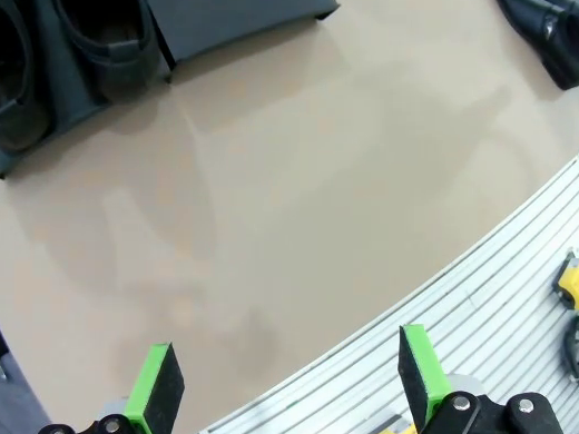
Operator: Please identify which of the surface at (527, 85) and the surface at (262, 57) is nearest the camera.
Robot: surface at (262, 57)
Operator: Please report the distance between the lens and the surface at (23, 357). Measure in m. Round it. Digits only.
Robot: 0.35
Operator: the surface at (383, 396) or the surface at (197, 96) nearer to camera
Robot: surface at (197, 96)
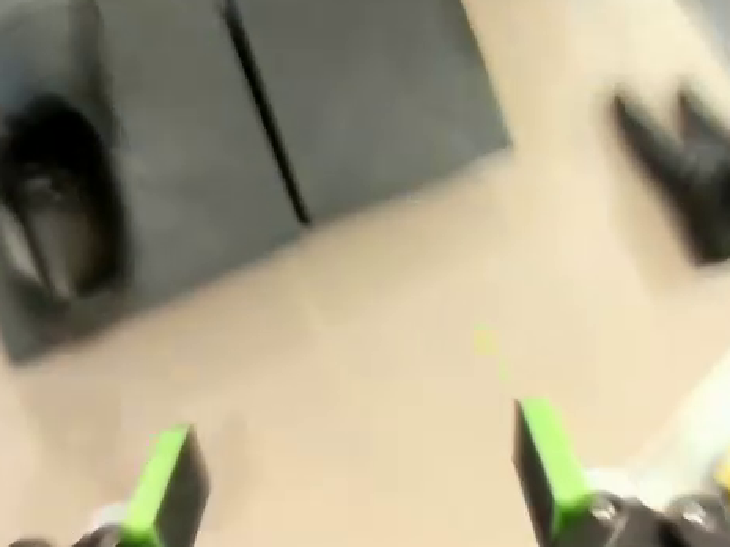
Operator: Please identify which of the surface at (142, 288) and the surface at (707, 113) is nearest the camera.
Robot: surface at (142, 288)
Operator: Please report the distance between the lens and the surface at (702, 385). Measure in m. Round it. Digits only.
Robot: 0.60
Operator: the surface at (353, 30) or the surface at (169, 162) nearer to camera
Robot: surface at (169, 162)
